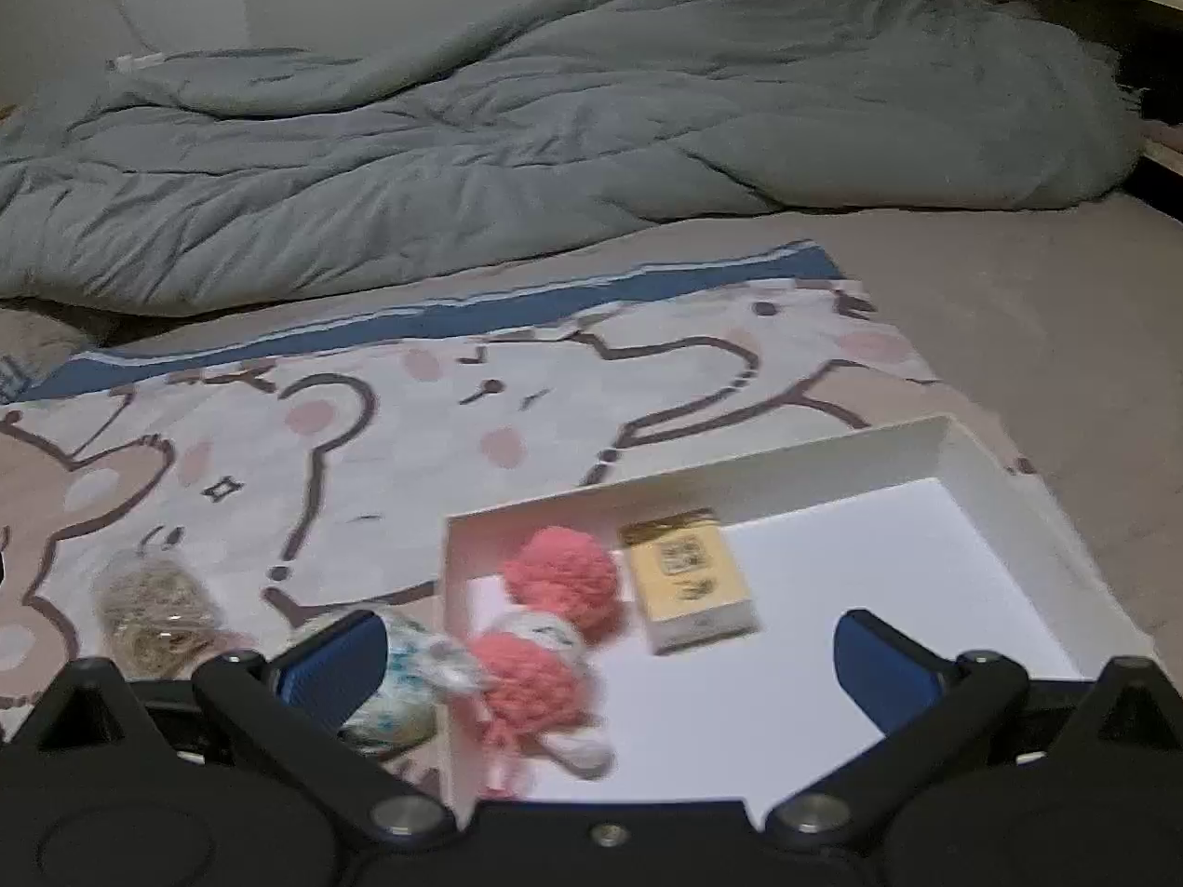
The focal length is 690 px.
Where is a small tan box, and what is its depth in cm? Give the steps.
Pixel: (686, 577)
Edges: (636, 591), (736, 565)
Apparent size = √((736 - 636)² + (591 - 565)²) = 103 px
Physical size ≈ 5.3 cm
Depth = focal length · physical size / apparent size = 690 · 5.3 / 103 = 35.5 cm
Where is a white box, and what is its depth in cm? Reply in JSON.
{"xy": [904, 522], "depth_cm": 39.6}
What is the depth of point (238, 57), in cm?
90.0
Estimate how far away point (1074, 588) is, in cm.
29.9
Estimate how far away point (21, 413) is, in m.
0.51
